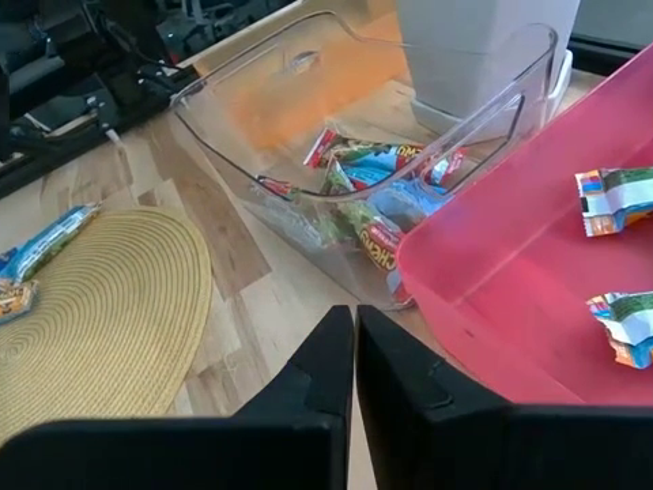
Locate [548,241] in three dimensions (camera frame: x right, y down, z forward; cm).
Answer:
(13.6, -0.2, 27.5)

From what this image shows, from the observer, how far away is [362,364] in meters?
0.087

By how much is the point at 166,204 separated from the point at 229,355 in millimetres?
230

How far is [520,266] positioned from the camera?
0.269m

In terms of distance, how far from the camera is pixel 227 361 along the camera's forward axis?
0.946 ft

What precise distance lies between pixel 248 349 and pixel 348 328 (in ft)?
0.710

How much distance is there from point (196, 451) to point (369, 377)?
0.054m

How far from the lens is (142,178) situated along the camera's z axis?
0.525 metres

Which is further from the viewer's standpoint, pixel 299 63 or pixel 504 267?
pixel 299 63

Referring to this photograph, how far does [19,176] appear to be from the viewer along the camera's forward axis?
63.7cm

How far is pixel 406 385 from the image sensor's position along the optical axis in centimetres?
6.5

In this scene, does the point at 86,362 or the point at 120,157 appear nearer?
the point at 86,362

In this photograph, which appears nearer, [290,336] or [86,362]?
[290,336]

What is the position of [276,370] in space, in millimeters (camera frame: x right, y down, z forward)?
(-31, 78, 272)

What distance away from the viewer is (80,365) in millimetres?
326

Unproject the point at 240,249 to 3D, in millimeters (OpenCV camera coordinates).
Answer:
(-73, 4, 369)

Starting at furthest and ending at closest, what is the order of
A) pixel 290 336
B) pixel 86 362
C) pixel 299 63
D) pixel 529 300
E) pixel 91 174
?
pixel 91 174 > pixel 299 63 > pixel 86 362 > pixel 290 336 > pixel 529 300

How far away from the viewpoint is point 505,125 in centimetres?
23.9

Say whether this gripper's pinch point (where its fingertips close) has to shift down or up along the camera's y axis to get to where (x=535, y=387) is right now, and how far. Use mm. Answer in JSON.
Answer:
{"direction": "down", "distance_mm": 35}

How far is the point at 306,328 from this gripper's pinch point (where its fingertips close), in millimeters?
182

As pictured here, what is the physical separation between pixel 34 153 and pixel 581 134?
27.04 inches

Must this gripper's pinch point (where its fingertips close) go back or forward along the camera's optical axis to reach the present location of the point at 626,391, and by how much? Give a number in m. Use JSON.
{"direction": "forward", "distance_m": 0.095}

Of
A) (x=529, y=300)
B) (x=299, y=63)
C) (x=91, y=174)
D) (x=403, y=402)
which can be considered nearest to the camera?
(x=403, y=402)

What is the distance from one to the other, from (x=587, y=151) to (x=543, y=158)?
0.139 feet

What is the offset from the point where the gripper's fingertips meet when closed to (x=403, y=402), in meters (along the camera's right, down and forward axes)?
(0.004, 0.004, -0.045)

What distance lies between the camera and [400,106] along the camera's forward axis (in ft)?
1.474

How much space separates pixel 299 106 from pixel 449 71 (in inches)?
7.26
